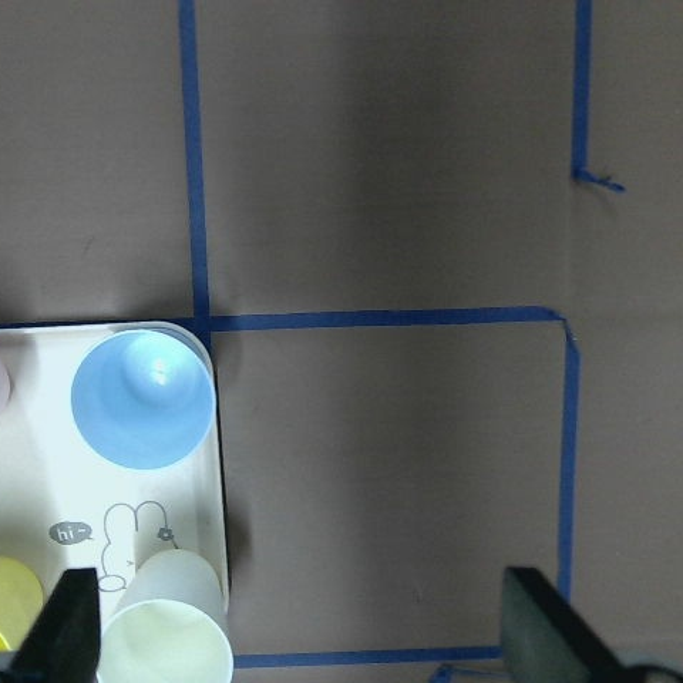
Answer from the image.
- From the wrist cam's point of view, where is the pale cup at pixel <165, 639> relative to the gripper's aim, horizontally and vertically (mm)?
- 74 mm left and 167 mm down
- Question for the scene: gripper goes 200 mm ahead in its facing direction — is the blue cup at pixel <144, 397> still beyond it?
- yes
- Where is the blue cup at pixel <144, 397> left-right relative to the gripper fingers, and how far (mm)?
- 87 mm left
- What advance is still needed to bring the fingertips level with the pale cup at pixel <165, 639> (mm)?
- 257 mm
